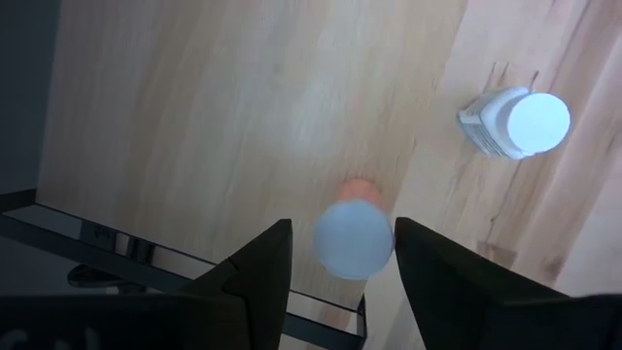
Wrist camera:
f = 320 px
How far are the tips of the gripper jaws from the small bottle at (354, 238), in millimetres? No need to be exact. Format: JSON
{"value_mm": 11}
